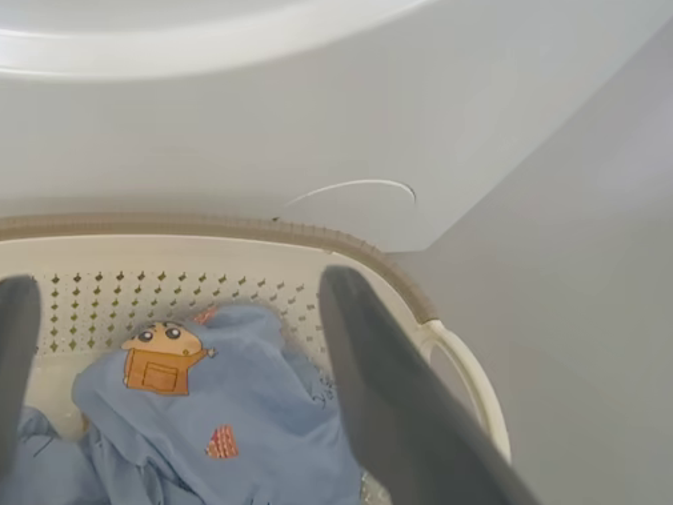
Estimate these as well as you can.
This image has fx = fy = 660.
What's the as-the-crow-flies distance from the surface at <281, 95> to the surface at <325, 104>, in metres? The distance is about 0.028 metres.
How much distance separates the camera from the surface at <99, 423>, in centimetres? 37.2 centimetres.
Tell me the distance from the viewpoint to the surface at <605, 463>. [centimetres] Somewhere near 55.2 centimetres.
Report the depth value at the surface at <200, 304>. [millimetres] The depth is 427 millimetres.
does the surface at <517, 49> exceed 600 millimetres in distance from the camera no
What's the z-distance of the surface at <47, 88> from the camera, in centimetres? 26.4 centimetres from the camera.
